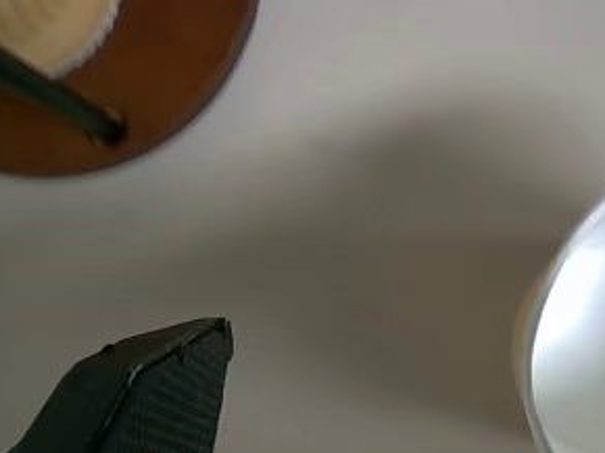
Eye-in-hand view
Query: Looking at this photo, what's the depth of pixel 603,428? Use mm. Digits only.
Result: 203
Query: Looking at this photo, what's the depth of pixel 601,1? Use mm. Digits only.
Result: 211
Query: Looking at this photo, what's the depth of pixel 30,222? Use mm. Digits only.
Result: 219
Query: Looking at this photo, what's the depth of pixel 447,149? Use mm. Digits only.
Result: 213
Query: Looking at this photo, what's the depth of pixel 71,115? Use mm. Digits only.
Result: 181
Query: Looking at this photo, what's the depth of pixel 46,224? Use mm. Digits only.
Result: 219
